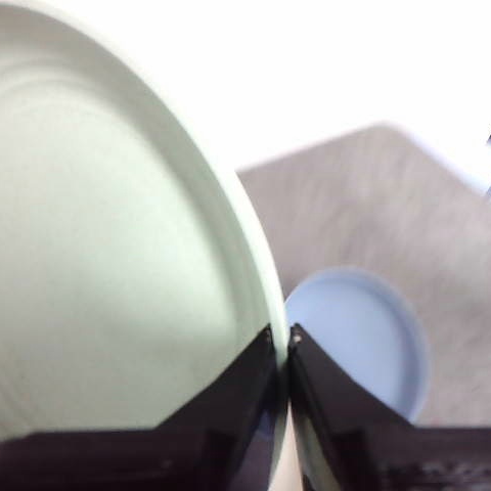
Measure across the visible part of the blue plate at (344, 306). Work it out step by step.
Actual span ≈ 17.9 cm
Edges: (309, 277), (427, 383)
Apparent span = sqrt((427 - 309)^2 + (383 - 277)^2) = 159 px
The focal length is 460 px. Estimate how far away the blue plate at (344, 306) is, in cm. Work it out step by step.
Depth = focal length * actual span / apparent span = 460 * 17.9 / 159 = 51.8 cm
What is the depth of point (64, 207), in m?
0.16
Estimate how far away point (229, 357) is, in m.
0.16
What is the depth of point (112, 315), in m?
0.17
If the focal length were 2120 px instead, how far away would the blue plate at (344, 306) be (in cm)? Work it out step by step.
Depth = focal length * actual span / apparent span = 2120 * 17.9 / 159 = 238.7 cm
